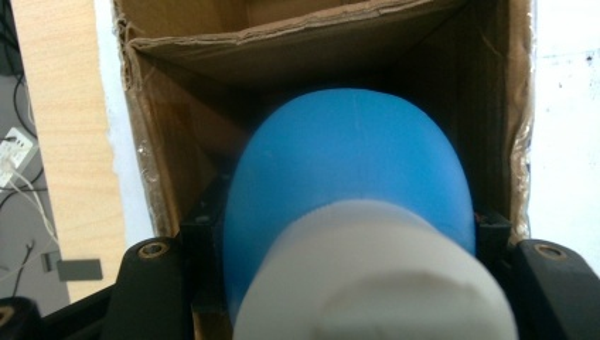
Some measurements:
What's the camera depth reading for the surface at <47, 153>? [centimeters] Answer: 28.6 cm, roughly.
how far away is the surface at <173, 24> from the camera in this shot
[centimeters] Answer: Around 10.6 cm.
Which one's nearer, the surface at <542, 68> or the surface at <128, 29>? Answer: The closer one is the surface at <128, 29>.
I'm wondering how far the surface at <149, 279> is from the surface at <471, 92>. [centimeters] Answer: Straight line: 9.9 cm.
What's the camera's distance to the surface at <471, 92>? [centimeters] Answer: Maybe 9.1 cm.
